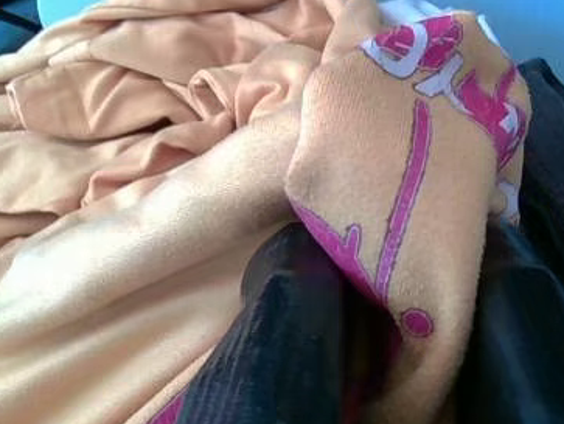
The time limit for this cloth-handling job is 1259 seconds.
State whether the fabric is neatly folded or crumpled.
Crumpled
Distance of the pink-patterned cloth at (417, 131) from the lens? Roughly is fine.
7 cm.
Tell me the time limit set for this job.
The time limit is 1259 seconds.
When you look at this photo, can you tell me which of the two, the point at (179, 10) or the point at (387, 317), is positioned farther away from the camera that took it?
The point at (179, 10).
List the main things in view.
Peach cloth with a printed design, dark gripper fingers
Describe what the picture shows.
A close-up of a rumpled peach cloth with a magenta and white printed design, part of it raised by dark gripper fingers.
